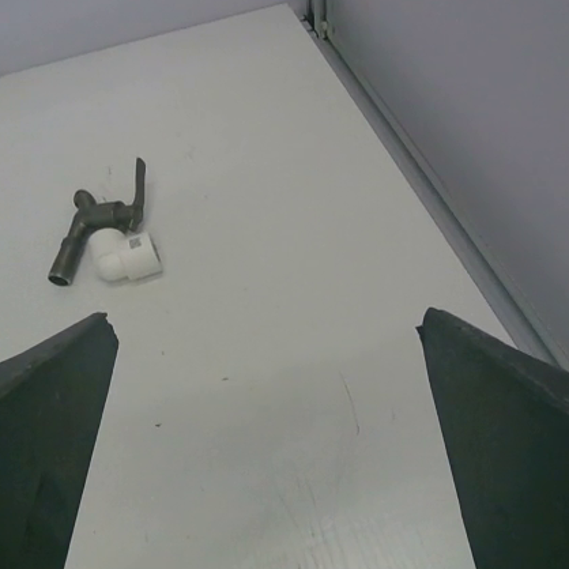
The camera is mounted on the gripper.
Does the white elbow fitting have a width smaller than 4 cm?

No.

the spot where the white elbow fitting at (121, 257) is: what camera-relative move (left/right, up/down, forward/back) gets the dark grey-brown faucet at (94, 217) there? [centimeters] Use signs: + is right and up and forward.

3.6, -3.8, -3.8

